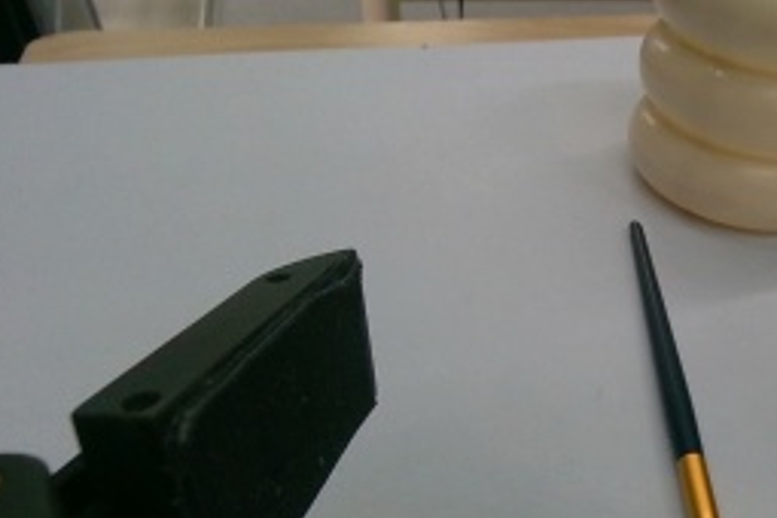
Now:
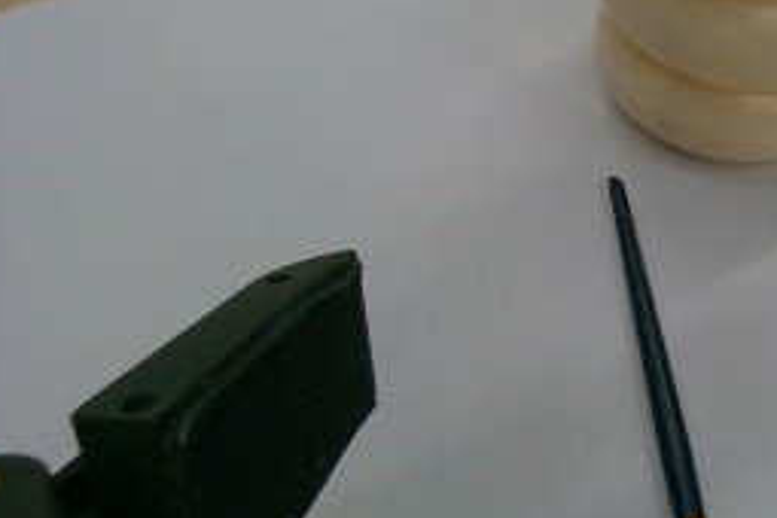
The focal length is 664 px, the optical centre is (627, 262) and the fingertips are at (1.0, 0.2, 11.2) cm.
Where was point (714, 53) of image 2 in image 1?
[731, 118]
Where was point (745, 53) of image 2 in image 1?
[755, 119]
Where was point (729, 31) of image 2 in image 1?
[744, 100]
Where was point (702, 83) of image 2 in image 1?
[717, 149]
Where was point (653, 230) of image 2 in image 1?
[665, 264]
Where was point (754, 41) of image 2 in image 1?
[762, 110]
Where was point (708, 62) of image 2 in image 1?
[725, 126]
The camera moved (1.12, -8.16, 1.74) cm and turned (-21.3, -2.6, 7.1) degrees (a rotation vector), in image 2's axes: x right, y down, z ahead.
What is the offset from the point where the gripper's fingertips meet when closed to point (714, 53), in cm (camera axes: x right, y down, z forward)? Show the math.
Match in image 1: (731, 118)
Lens distortion: small
Without the rotation = (731, 118) rotated by (21.3, 2.6, -7.1) degrees = (744, -198)
Disparity in y = -198 - 53 = -251 px
Pixels from centre = -198 - 262 = -460 px
Depth = (focal length · move down - pixels from centre · move ahead) / disparity = (664 · (-8.16) - (-460) · 1.74) / (-251) = (-5418.24 - (-800.4)) / (-251) = -4617.84 / (-251) = 18.4 cm
Right of the camera = (x - centre x) · depth / focal length = (714 - 627) · 18.4 / 664 = 2.4 cm
Down from the camera = (y - centre y) · depth / focal length = (53 - 262) · 18.4 / 664 = -5.8 cm
From the fingertips = (right, down, depth) - fingertips = (2.4, -5.8, 18.4) - (1.0, 0.2, 11.2) = (1.4, -6.0, 7.2) cm
Between the fingers? no
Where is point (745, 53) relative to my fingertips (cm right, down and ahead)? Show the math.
Match in image 1: (755, 119)
Lens distortion: small
Without the rotation = (755, 119) rotated by (21.3, 2.6, -7.1) degrees = (773, -201)
Disparity in y = -201 - 53 = -254 px
Pixels from centre = -201 - 262 = -463 px
Depth = (focal length · move down - pixels from centre · move ahead) / disparity = (664 · (-8.16) - (-463) · 1.74) / (-254) = (-5418.24 - (-805.62)) / (-254) = -4612.62 / (-254) = 18.2 cm
Right of the camera = (x - centre x) · depth / focal length = (745 - 627) · 18.2 / 664 = 3.2 cm
Down from the camera = (y - centre y) · depth / focal length = (53 - 262) · 18.2 / 664 = -5.7 cm
From the fingertips = (right, down, depth) - fingertips = (3.2, -5.7, 18.2) - (1.0, 0.2, 11.2) = (2.2, -5.9, 7.0) cm
Between the fingers? no
